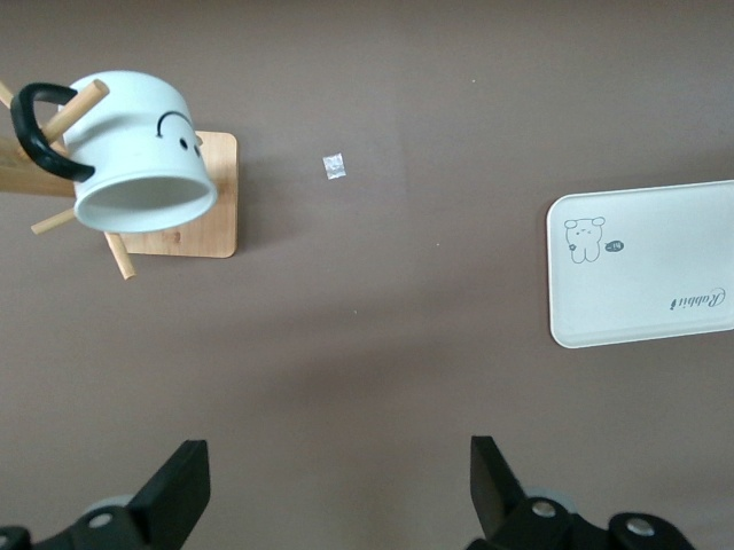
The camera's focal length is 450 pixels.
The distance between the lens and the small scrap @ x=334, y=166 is 23.1 inches.
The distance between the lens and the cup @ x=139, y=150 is 10.9 inches.
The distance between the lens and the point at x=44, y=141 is 9.7 inches.
